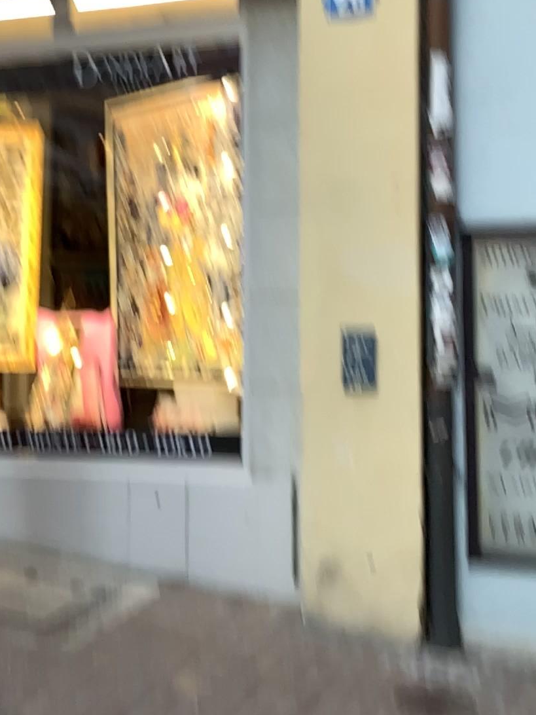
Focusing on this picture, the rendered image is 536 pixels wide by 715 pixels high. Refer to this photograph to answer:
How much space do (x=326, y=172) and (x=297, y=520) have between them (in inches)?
57.4

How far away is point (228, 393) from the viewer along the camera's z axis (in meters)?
4.84

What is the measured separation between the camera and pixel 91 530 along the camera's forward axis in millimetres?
4949

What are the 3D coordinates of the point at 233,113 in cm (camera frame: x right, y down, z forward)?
(-16, -111, 469)

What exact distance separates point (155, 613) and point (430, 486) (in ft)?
4.31

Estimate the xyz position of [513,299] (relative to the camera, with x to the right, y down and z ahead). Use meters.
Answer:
(0.97, -0.23, 4.18)

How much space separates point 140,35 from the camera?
15.6 feet

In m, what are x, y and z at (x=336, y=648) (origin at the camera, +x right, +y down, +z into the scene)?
(0.27, 1.16, 4.34)

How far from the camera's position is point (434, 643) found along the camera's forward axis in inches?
168

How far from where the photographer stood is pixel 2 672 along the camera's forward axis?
3842 mm

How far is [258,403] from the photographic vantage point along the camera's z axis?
470cm

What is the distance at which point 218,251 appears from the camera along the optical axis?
483 centimetres

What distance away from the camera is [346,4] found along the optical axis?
427 centimetres

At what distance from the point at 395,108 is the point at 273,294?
986mm

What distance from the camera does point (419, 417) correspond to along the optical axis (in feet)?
13.9
